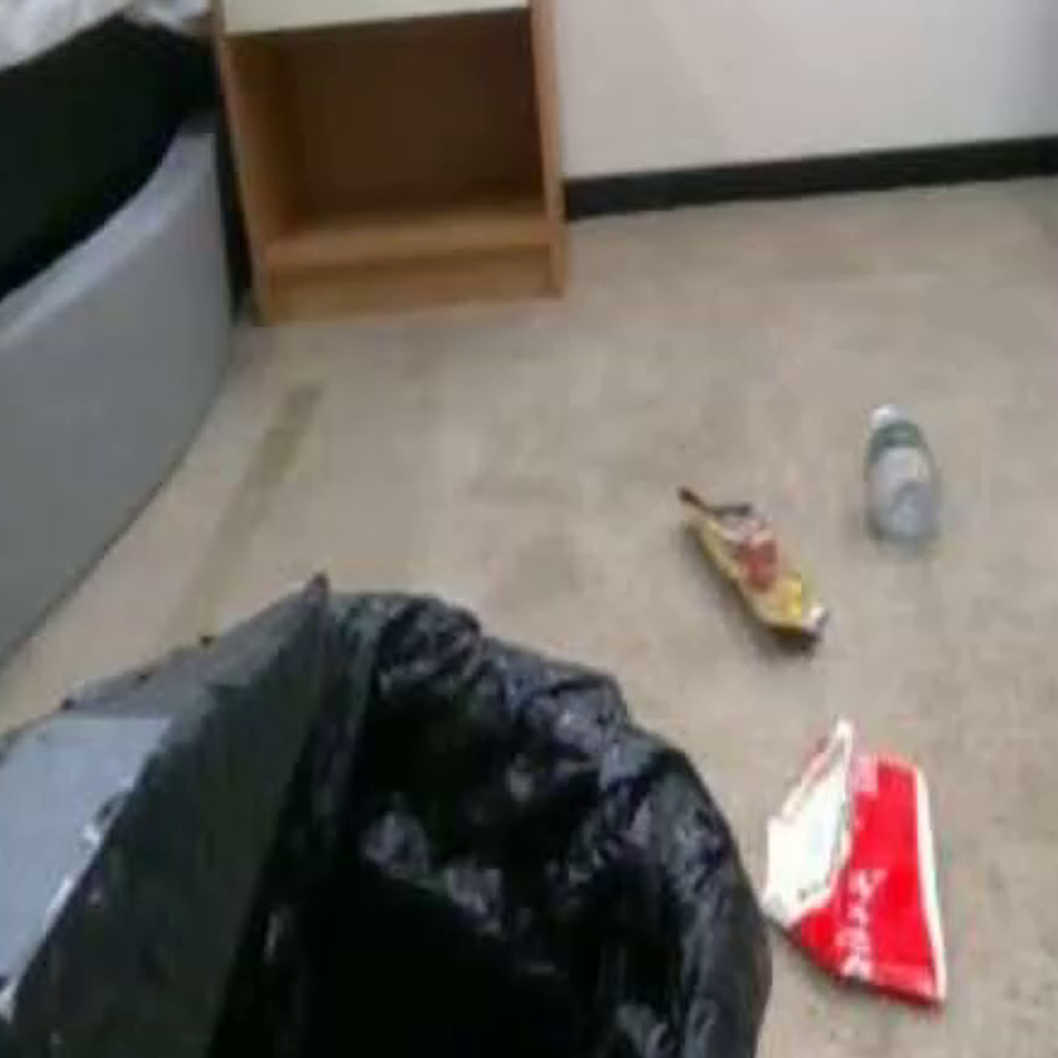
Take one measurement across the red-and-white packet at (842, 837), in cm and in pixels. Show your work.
Actual size ≈ 14.2 cm
Opposite edges: (831, 731), (859, 984)
Apparent size = √((859 − 831)² + (984 − 731)²) = 255 px
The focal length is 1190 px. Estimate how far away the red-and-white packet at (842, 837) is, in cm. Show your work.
Distance from the camera = focal length × actual size / apparent size = 1190 × 14.2 / 255 = 66.3 cm
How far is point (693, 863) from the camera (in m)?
0.272
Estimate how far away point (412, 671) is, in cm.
34.4
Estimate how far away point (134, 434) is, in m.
1.114
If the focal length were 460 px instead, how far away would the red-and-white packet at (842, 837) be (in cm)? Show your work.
Distance from the camera = focal length × actual size / apparent size = 460 × 14.2 / 255 = 25.6 cm
